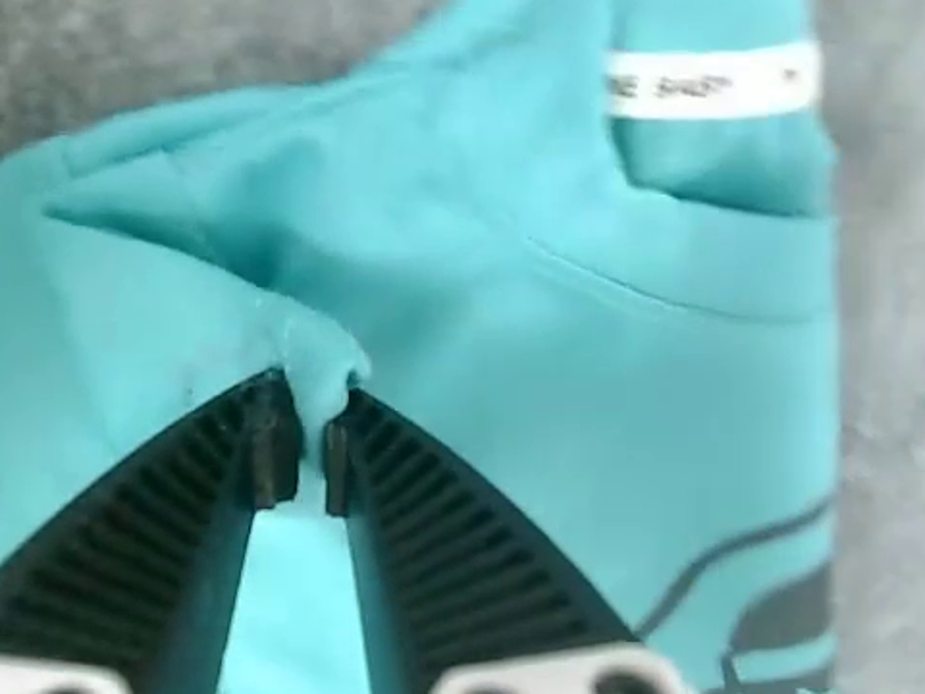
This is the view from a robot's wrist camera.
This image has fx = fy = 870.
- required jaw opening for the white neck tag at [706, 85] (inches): 0.4
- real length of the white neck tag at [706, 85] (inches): 1.3
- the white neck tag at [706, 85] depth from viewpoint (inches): 5.6
